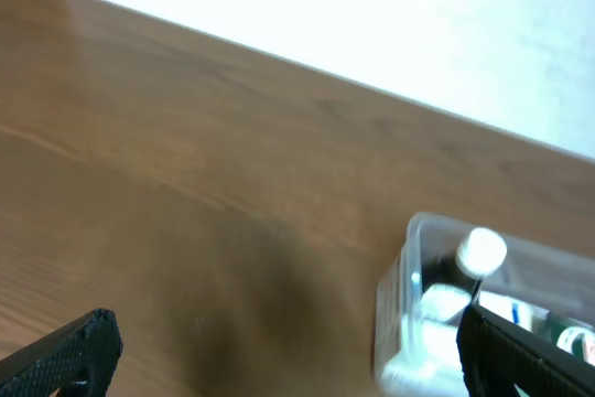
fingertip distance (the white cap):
0.234 meters.
